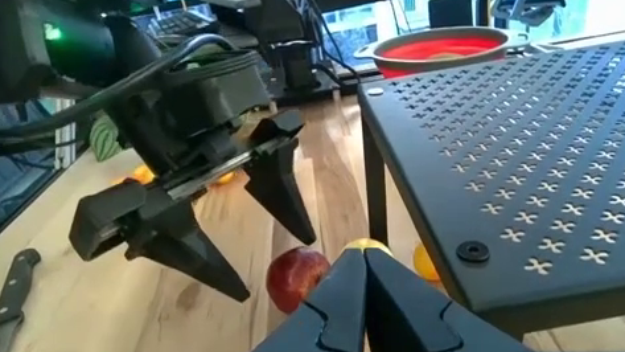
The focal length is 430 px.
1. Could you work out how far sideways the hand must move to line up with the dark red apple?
1.3 inches to the left.
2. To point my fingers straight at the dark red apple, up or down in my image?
Down, in its own frame.
